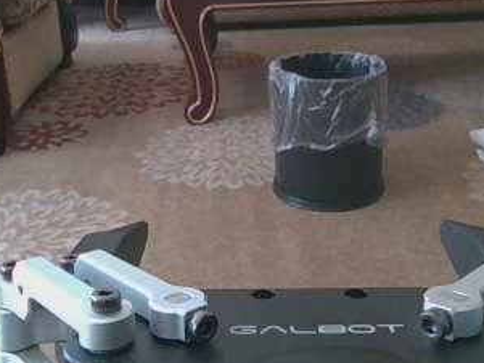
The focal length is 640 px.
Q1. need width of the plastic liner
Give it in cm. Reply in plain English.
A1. Somewhere near 21.6 centimetres.

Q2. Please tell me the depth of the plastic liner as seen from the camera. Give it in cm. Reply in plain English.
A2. Looks like 114.0 centimetres.

